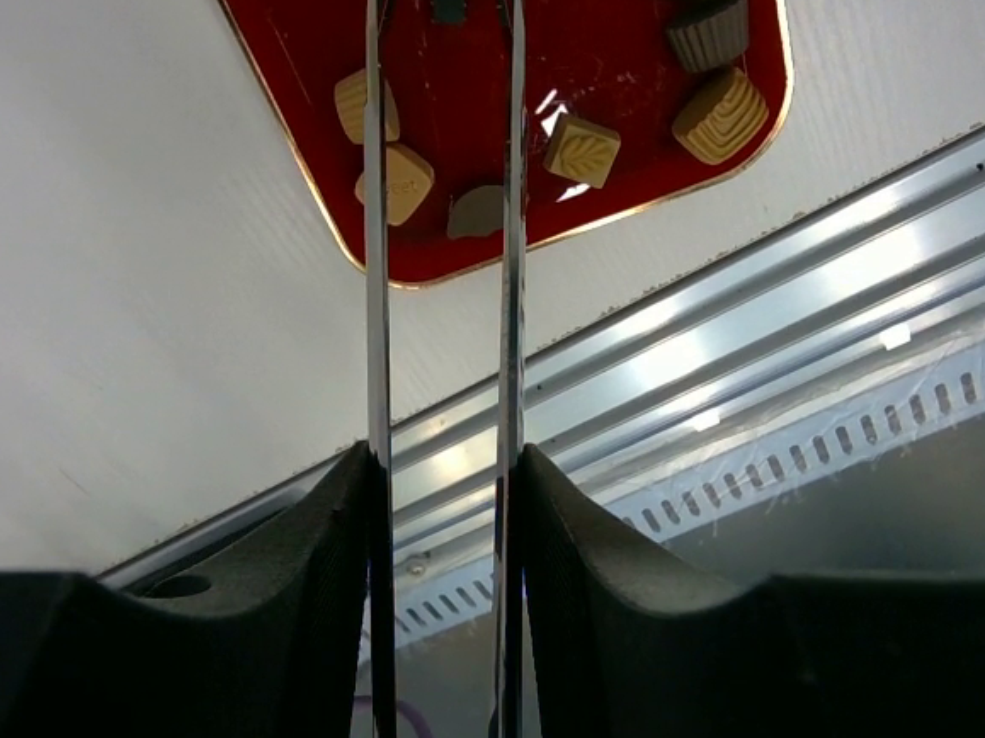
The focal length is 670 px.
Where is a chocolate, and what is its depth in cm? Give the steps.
Position in the image: (708, 38)
Endpoints: (702, 5), (725, 63)
Size in pixels = sqrt((725 - 702)^2 + (63 - 5)^2) = 62 px
True size ≈ 2.0 cm
Depth = focal length * true size / size in pixels = 670 * 2.0 / 62 = 21.6 cm
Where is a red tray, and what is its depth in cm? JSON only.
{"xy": [599, 55], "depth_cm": 23.3}
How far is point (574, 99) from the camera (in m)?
0.24
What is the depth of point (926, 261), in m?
0.27
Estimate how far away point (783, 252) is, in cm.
27.1
